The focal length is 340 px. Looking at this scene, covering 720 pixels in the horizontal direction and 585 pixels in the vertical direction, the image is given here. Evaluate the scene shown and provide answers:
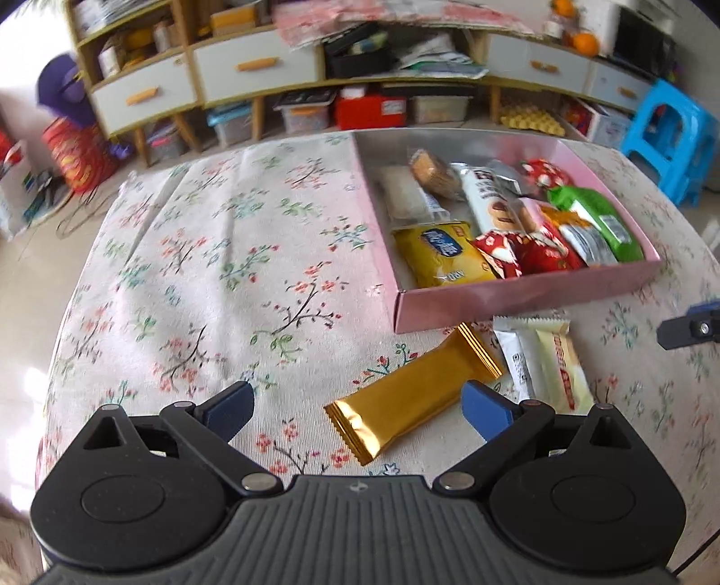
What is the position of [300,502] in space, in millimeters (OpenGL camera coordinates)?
(-10, -36, -53)

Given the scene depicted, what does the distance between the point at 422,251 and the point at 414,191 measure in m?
0.053

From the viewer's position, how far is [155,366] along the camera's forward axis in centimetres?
17.0

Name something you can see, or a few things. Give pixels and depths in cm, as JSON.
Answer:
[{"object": "pink box", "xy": [517, 299], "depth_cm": 16.9}]

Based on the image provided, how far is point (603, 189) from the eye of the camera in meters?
0.214

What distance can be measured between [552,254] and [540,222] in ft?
0.182

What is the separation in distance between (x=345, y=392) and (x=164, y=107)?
92.4 cm

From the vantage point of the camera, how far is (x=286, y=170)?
0.273 m

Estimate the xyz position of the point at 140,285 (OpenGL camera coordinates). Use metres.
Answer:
(-0.157, 0.015, -0.206)

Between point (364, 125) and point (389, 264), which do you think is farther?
point (364, 125)

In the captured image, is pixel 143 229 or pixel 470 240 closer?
pixel 470 240

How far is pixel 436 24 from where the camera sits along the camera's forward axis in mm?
602

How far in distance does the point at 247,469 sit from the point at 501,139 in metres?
0.312

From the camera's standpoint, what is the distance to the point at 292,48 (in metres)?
0.622

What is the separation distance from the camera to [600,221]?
7.25 inches

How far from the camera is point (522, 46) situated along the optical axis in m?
0.630

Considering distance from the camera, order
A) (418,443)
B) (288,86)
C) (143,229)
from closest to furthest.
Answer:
(418,443)
(143,229)
(288,86)

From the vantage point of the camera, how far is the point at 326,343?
0.178 metres
